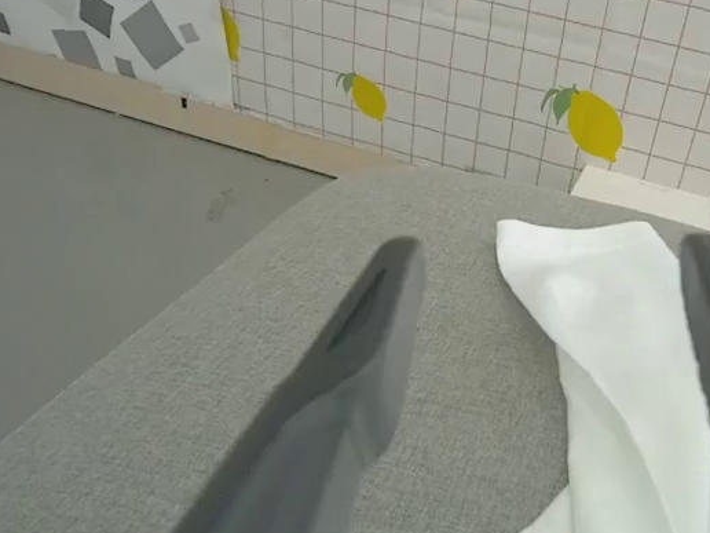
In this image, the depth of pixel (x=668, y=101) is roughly 0.783 metres.
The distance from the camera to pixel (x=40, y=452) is 0.258 metres.
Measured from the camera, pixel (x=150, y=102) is 1.216 metres away.
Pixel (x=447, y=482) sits 0.235 metres from the camera.
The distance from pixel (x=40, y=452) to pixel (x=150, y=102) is 1.041 metres.
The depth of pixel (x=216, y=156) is 1.184 metres.
